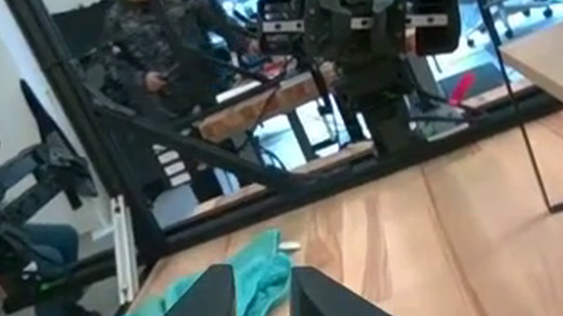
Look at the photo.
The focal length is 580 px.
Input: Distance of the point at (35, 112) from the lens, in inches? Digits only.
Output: 142.2
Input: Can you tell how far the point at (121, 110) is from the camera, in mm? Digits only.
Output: 785
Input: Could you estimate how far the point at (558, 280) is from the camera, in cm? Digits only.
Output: 42.1
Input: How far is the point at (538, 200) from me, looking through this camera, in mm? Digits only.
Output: 536
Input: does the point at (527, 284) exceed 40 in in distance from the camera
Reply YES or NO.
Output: NO
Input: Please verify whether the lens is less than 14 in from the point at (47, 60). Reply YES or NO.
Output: NO
